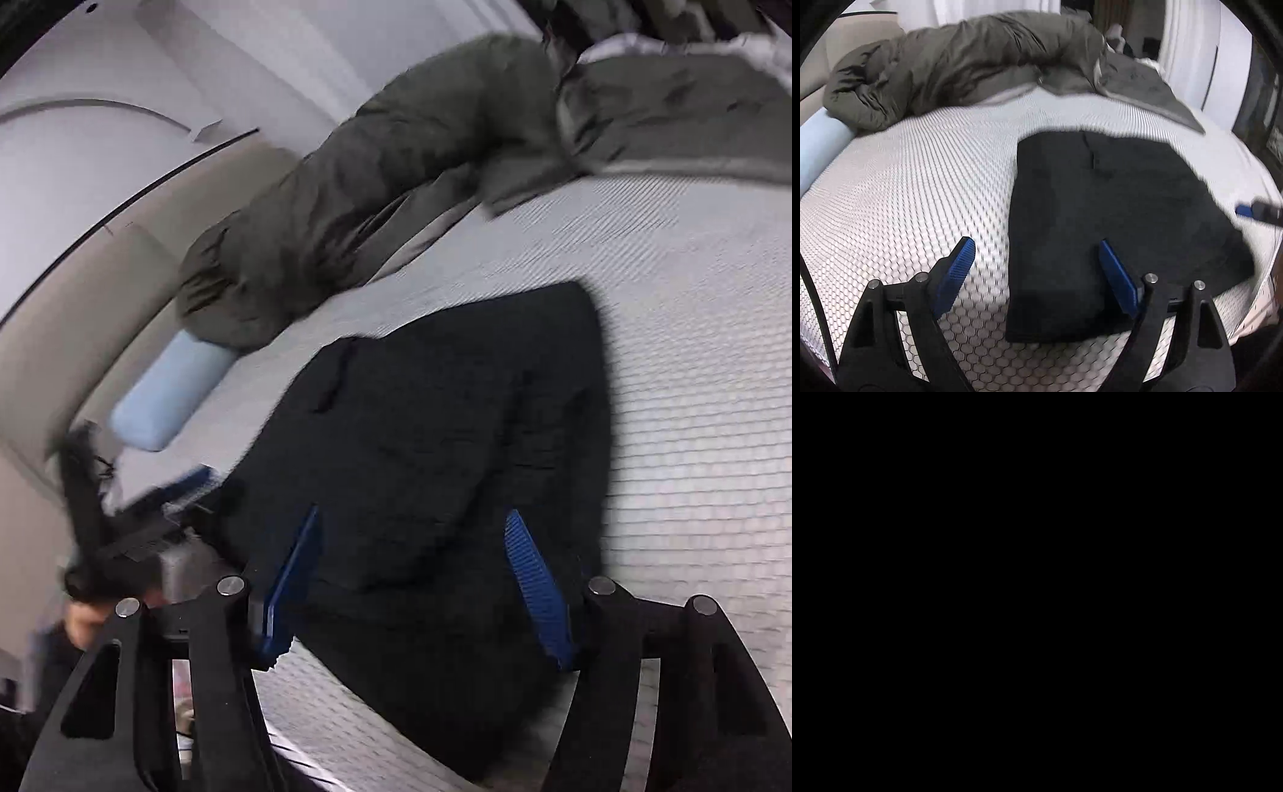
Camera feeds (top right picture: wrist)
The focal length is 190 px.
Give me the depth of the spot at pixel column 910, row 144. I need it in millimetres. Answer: Estimated at 318 millimetres.
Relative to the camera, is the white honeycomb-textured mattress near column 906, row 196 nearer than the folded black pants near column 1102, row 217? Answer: no
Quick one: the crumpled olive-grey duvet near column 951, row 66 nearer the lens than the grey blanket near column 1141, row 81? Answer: yes
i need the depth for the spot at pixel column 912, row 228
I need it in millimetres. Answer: 176 millimetres from the camera.
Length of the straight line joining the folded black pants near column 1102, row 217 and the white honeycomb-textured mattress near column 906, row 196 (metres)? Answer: I get 0.247 metres.
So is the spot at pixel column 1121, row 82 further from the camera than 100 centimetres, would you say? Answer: no
